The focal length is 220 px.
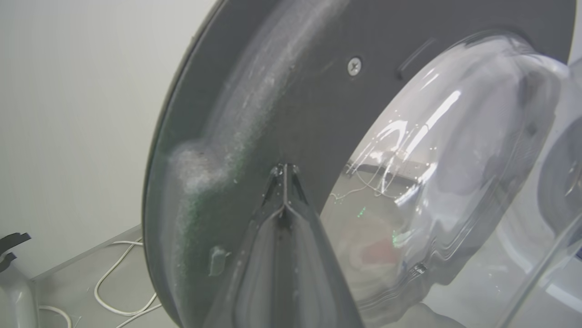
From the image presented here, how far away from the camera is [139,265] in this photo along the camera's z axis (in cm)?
70.8

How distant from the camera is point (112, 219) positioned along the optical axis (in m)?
0.721

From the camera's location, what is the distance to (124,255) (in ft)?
2.418

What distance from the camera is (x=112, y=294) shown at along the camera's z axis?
2.039 feet

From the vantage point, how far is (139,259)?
2.385 ft

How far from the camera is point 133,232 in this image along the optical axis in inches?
31.42

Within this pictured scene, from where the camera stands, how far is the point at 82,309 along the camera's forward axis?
579 millimetres

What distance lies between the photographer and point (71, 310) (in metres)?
0.575
